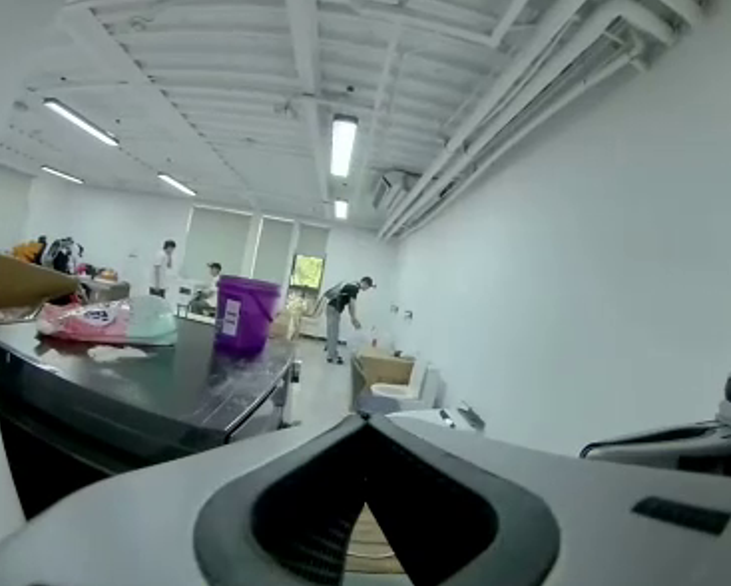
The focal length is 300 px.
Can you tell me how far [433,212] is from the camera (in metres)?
3.85

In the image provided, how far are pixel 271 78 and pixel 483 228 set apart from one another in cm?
219.1

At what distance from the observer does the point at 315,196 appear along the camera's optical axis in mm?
4354

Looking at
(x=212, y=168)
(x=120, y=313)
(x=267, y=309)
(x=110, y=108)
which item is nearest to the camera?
(x=120, y=313)

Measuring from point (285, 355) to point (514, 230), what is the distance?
1902 mm

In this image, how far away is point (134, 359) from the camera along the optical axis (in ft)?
1.42

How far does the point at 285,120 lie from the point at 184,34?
1333mm

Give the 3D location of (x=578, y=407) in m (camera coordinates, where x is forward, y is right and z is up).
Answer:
(1.232, 1.004, -0.556)

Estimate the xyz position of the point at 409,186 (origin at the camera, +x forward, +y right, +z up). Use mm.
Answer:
(3561, 546, 1314)

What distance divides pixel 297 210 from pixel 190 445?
4.43m

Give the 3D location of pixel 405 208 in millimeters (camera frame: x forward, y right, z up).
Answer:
(3825, 525, 1105)

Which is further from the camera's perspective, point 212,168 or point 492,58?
point 212,168

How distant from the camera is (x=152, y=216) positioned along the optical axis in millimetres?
3977

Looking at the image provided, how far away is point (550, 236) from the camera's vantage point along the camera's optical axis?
5.269 ft

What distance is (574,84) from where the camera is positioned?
3.836ft

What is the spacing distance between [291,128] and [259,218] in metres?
1.81

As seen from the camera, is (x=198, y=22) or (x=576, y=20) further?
(x=198, y=22)

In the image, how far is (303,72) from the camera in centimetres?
171.1

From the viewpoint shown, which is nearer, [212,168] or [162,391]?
[162,391]

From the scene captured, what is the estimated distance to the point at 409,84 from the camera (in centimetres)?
194.2

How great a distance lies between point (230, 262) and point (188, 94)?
248.8cm

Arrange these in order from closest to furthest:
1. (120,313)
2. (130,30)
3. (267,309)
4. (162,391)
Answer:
(162,391), (120,313), (267,309), (130,30)

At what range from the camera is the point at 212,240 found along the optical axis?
167.48 inches
